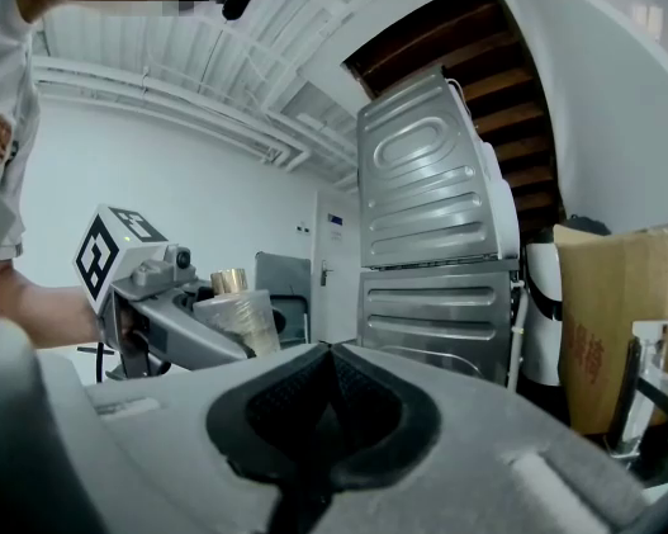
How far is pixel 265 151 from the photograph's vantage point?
1928mm

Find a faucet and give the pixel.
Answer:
(638,390)

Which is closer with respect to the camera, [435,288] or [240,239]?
[435,288]

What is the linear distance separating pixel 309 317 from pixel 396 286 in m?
1.60

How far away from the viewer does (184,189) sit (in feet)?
4.84

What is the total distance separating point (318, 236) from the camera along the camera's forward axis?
256.6 centimetres

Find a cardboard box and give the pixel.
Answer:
(629, 289)

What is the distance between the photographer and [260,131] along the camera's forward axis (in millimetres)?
1615

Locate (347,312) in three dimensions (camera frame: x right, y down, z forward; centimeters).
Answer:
(20.8, 68.5, 284.3)

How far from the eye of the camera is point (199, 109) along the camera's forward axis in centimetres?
123.0

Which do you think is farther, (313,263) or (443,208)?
(313,263)

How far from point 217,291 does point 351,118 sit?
2.36 meters

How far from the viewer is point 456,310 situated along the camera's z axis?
1.616 ft

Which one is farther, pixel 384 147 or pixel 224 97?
pixel 224 97

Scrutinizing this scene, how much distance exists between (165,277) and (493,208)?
27.22 inches

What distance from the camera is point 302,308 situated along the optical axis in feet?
6.66

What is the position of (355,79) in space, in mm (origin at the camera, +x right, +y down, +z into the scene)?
(181, -1505, 1121)

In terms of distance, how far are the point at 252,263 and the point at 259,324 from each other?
1975mm

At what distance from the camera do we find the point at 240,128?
5.014 ft
